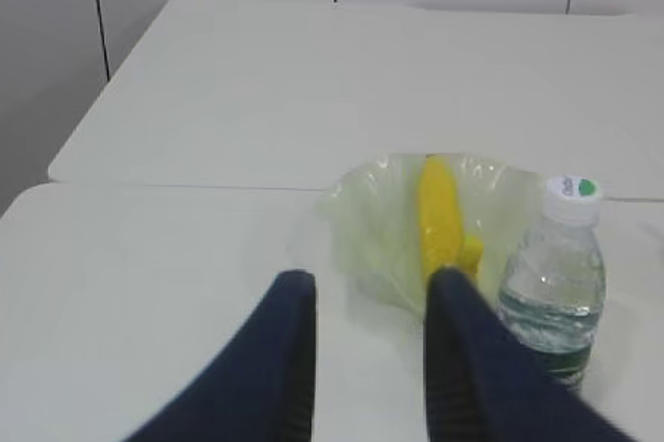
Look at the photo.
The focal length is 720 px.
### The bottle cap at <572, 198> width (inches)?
roughly 1.2 in

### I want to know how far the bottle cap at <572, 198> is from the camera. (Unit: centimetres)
It's about 38.6 cm away.

